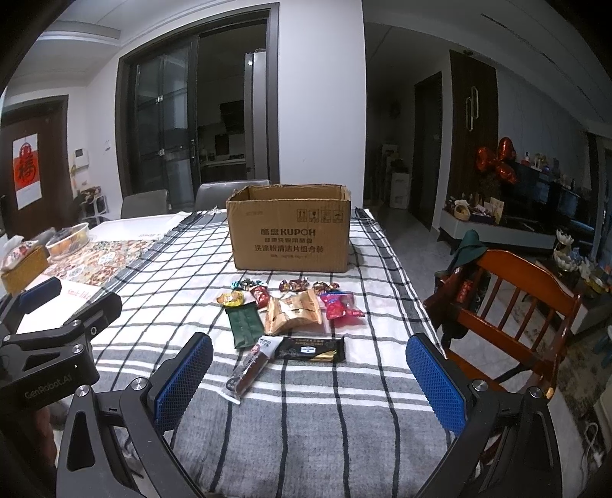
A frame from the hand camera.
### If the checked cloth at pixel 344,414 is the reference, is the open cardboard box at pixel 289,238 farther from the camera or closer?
Farther.

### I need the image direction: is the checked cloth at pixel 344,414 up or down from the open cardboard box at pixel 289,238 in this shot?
Down.

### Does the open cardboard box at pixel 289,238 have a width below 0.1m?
No.

